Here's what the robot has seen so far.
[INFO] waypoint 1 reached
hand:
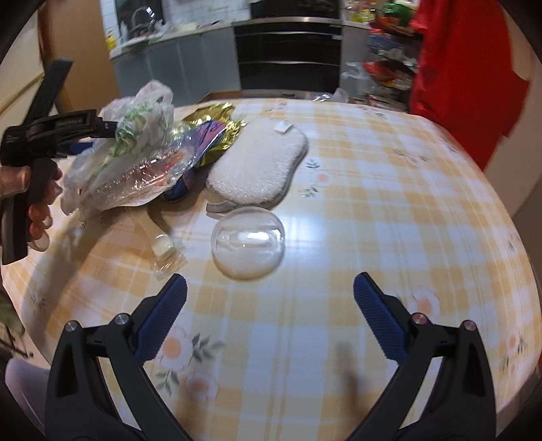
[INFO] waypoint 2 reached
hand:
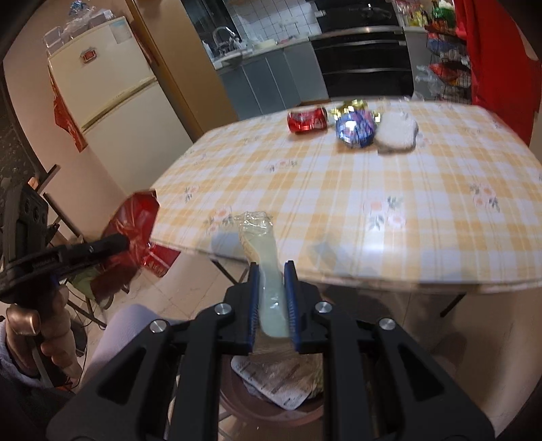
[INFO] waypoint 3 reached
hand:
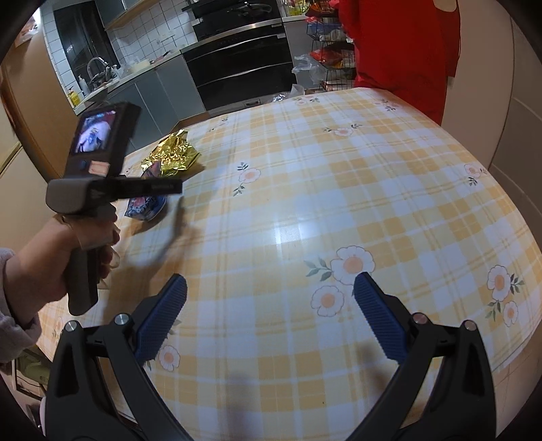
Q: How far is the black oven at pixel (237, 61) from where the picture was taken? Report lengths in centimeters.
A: approximately 139.5 centimetres
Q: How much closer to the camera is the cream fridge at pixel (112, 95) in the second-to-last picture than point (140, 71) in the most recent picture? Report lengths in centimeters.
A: 54.2 centimetres
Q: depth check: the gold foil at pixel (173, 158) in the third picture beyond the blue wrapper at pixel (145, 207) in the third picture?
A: yep
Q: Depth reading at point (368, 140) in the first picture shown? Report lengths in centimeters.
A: approximately 29.1 centimetres
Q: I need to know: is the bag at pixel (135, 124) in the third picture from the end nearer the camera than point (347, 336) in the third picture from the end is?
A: nope
